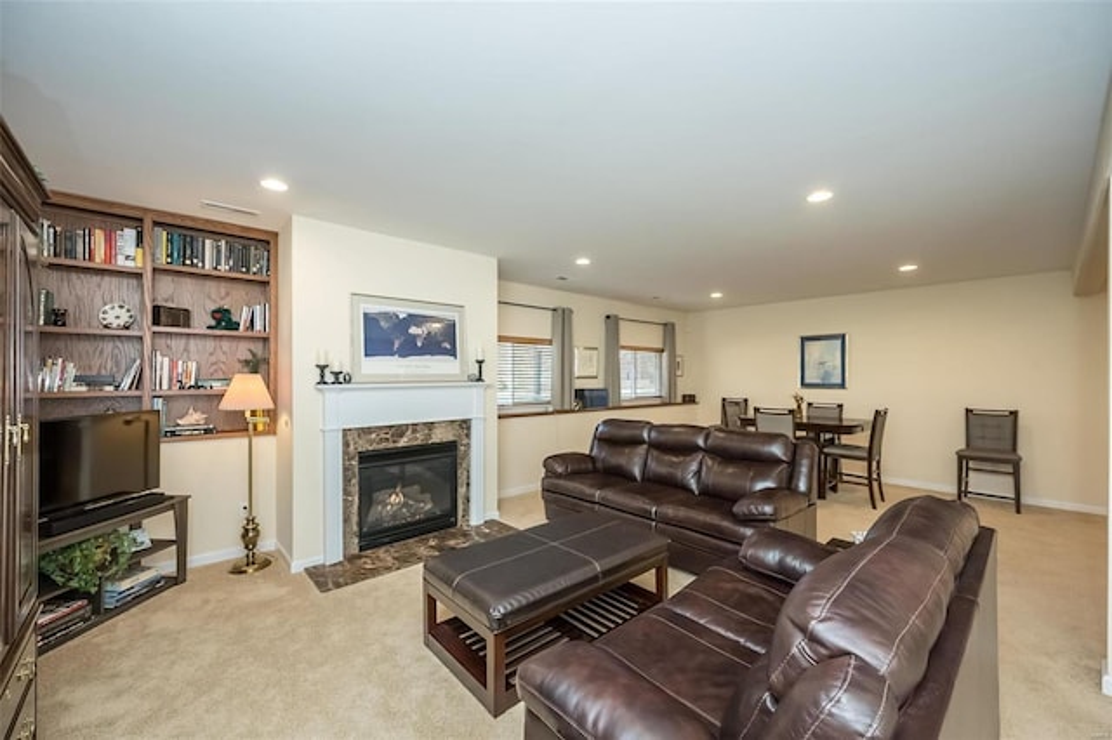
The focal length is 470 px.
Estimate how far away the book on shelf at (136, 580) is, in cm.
282.6
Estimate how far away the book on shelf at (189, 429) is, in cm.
338.3
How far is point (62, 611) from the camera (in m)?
2.480
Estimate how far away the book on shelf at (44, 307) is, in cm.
295.1
